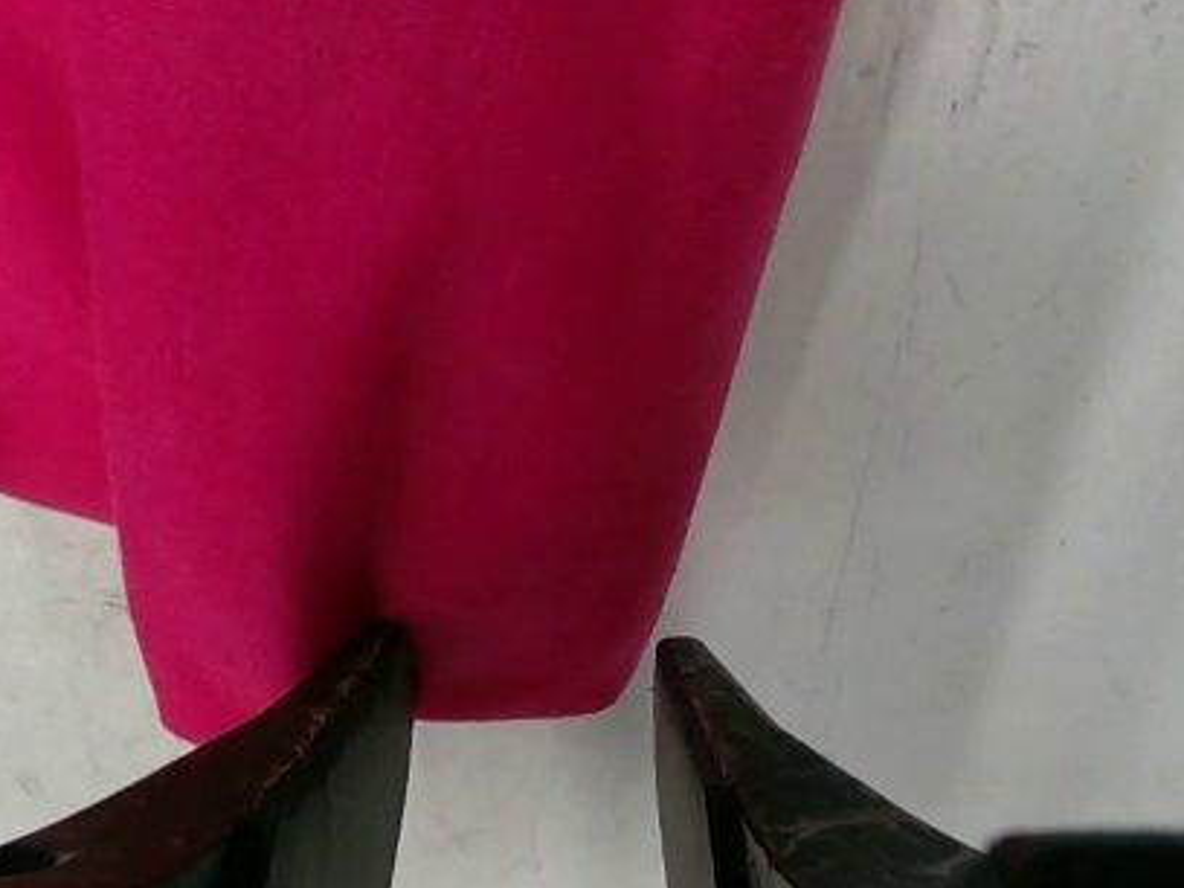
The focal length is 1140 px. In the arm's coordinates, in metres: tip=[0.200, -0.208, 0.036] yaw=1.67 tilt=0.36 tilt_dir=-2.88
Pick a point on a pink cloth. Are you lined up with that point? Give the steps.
Pink cloth: pixel (280, 201)
Spot straight below the gripper: (529, 661)
Gap right in the picture ≈ -0.022 m
Gap up in the picture ≈ 0.062 m
Picture right, in the arm's axes = (cos(yaw), sin(yaw)) = (cos(1.67), sin(1.67)) = (-0.099, 0.995)
Picture up, in the arm's axes = (-sin(yaw), cos(yaw)) = (-0.995, -0.099)
Move = gap right * picture right + gap up * picture up = -0.022 * (-0.099, 0.995) + 0.062 * (-0.995, -0.099) = (-0.060, -0.028) m
Target = tip + move = (0.200, -0.208) + (-0.060, -0.028) = (0.140, -0.236) m
Distance to move = sqrt((-0.060)^2 + (-0.028)^2) = 0.066 m
Lined up (within 0.02 m)? 0.066 >= 0.02, so no
